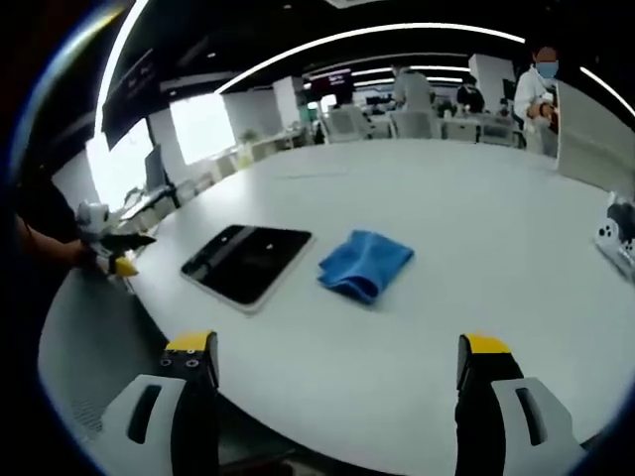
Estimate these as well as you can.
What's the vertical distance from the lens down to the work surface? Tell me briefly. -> It's 17.6 centimeters up.
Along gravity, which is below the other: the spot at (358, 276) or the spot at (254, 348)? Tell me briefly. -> It's the spot at (254, 348).
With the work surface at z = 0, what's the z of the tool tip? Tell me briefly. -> I'd estimate 5.7 centimeters.
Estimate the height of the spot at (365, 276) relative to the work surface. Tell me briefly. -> Its height is 3.2 centimeters.
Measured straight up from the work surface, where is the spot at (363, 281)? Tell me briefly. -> It's 2.4 centimeters up.
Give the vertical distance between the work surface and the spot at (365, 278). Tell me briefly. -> Its height is 2.7 centimeters.
